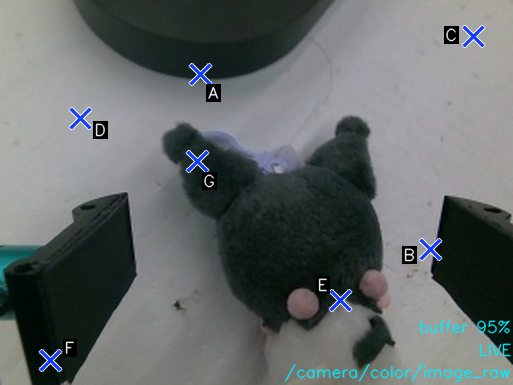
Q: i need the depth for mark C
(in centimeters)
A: 23.6 cm
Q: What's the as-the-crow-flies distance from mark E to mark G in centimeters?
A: 7.1 cm
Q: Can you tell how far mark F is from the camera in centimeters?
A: 6.0 cm
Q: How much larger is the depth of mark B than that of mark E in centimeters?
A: 6.5 cm
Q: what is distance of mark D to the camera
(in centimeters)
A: 16.7 cm
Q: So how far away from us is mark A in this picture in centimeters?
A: 18.0 cm
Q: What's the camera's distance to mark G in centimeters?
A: 13.3 cm
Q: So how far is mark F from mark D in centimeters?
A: 13.5 cm
